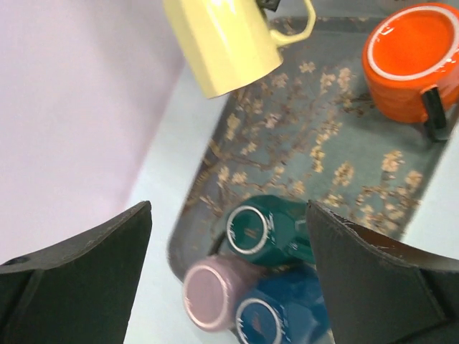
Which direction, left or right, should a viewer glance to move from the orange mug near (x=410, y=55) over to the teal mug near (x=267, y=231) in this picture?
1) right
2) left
2)
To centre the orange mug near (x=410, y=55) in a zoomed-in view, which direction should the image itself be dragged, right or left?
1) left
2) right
1)
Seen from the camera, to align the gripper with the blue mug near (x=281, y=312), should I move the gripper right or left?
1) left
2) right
2)
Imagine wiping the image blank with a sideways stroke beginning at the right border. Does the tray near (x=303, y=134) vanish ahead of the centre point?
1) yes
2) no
1)
